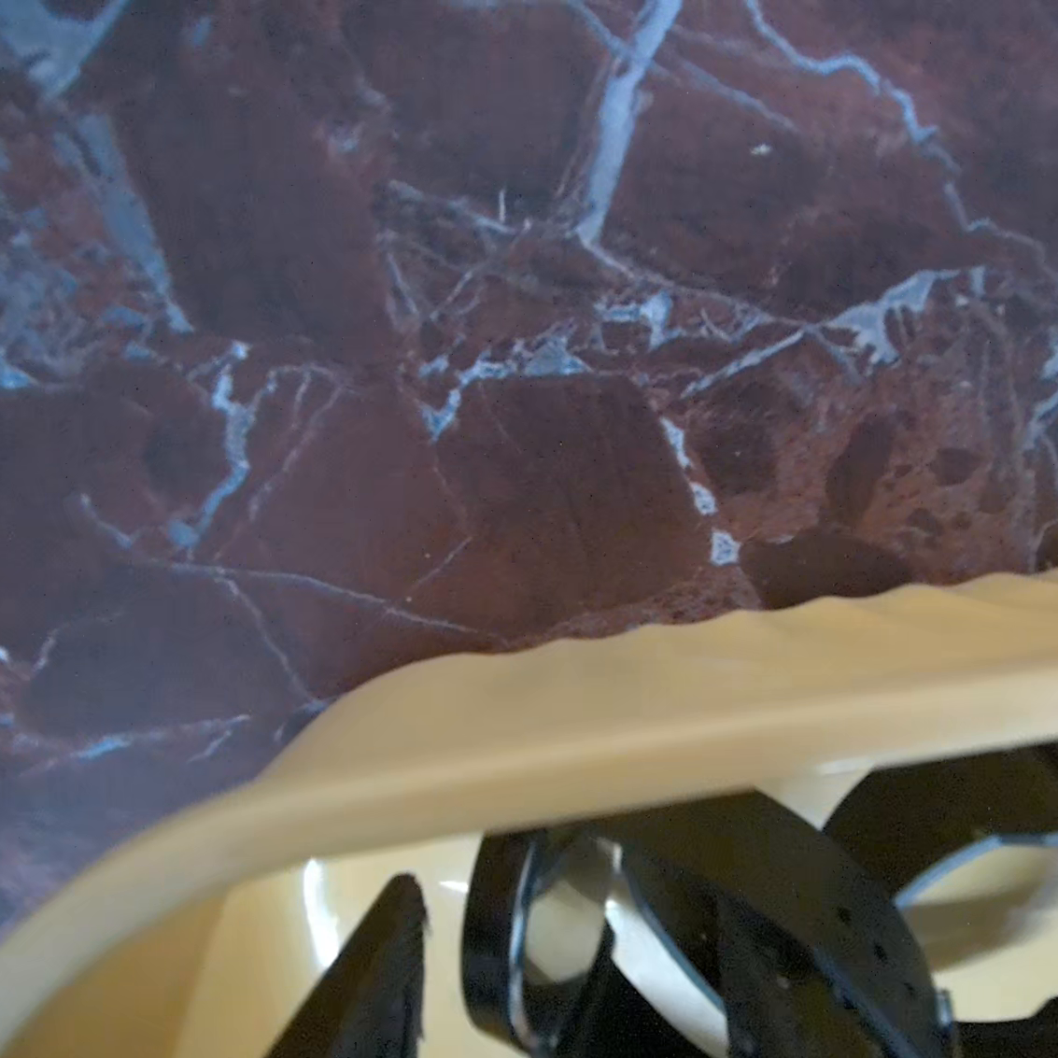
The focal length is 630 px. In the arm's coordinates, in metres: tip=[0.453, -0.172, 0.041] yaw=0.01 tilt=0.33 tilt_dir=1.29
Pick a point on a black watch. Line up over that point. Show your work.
Black watch: pixel (520, 950)
Spot straight below the gripper: (579, 912)
Offset right in the image ~ -0.009 m
Offset up in the image ~ 0.003 m
Image right, in the arm's axes = (cos(yaw), sin(yaw)) = (cos(0.01), sin(0.01)) = (1.000, 0.010)
Image up, in the arm's axes = (-sin(yaw), cos(yaw)) = (-0.010, 1.000)
Move = offset right * image right + offset up * image up = -0.009 * (1.000, 0.010) + 0.003 * (-0.010, 1.000) = (-0.009, 0.003) m
Goal = tip + move = (0.453, -0.172) + (-0.009, 0.003) = (0.444, -0.169) m
Distance to move = sqrt((-0.009)**2 + 0.003**2) = 0.009 m
Lined up before moving (within 0.02 m)? 0.009 < 0.02, so yes
